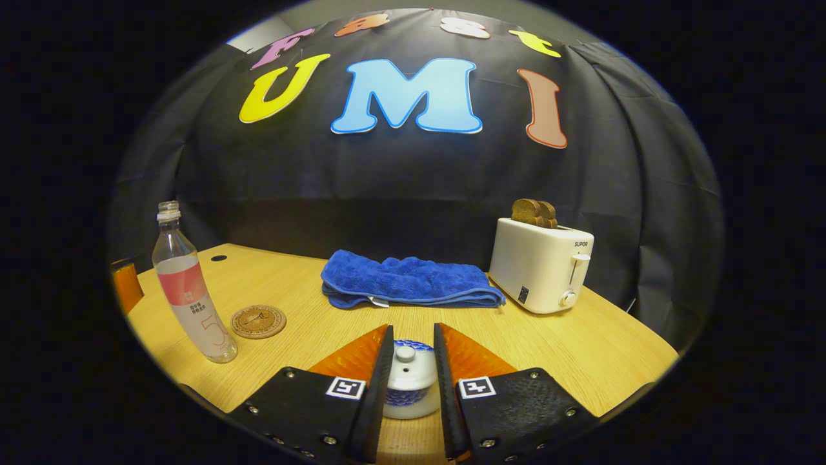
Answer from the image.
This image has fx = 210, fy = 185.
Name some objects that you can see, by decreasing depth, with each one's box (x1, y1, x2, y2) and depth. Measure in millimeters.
blue letter M: [331, 58, 482, 134], 386 mm
toasted bread slice: [511, 198, 541, 225], 347 mm
toasted bread slice: [538, 201, 556, 220], 323 mm
blue towel: [321, 250, 505, 309], 319 mm
white toaster: [489, 218, 594, 314], 258 mm
round wooden coaster: [232, 305, 286, 339], 196 mm

